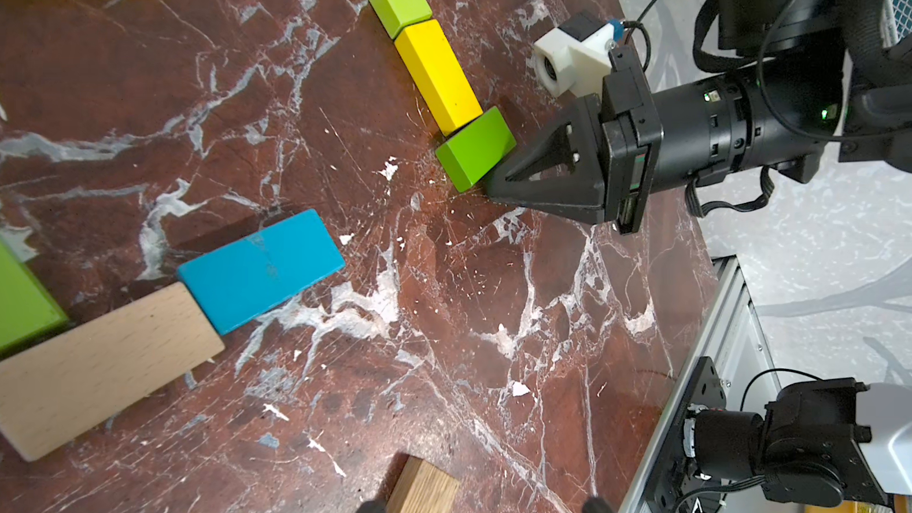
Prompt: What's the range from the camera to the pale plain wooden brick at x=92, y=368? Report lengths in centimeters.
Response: 13.0 cm

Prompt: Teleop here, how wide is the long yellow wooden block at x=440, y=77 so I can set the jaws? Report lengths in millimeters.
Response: 32 mm

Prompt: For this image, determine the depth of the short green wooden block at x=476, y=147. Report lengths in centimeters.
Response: 25.9 cm

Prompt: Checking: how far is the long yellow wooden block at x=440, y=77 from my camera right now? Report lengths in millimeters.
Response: 246 mm

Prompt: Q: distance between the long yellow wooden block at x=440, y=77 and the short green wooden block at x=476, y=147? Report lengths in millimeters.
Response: 45 mm

